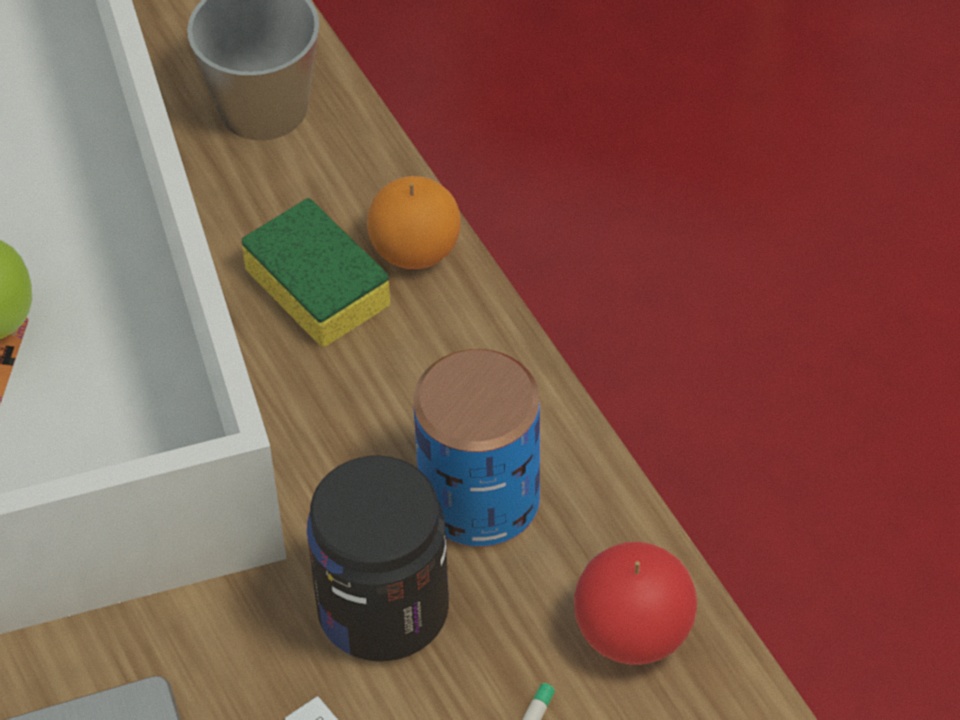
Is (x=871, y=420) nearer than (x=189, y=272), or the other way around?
(x=189, y=272)

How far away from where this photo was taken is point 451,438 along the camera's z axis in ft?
5.072

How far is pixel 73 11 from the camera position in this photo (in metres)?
1.904

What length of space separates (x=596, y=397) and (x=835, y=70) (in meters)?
0.525

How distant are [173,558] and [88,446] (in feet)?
0.406

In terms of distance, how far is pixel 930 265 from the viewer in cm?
281.9

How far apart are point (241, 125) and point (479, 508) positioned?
1.221ft

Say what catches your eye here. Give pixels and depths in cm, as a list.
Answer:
- sponge (316, 272): 172.0 cm
- can (480, 444): 154.4 cm

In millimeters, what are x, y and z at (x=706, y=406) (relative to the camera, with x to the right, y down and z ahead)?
(229, 47, 2716)

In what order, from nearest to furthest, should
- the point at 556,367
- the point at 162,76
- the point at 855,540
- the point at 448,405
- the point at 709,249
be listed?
1. the point at 448,405
2. the point at 556,367
3. the point at 162,76
4. the point at 855,540
5. the point at 709,249

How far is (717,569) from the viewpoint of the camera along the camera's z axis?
2.600 meters

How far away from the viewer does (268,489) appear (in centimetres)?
156.6

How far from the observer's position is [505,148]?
9.608 ft

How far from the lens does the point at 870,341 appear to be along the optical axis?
9.058 feet

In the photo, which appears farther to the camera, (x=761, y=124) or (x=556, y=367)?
(x=761, y=124)

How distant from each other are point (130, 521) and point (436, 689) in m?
0.204

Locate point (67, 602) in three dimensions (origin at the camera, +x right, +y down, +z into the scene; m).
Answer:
(-0.246, 0.144, 1.596)

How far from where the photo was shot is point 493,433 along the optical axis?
5.075 feet
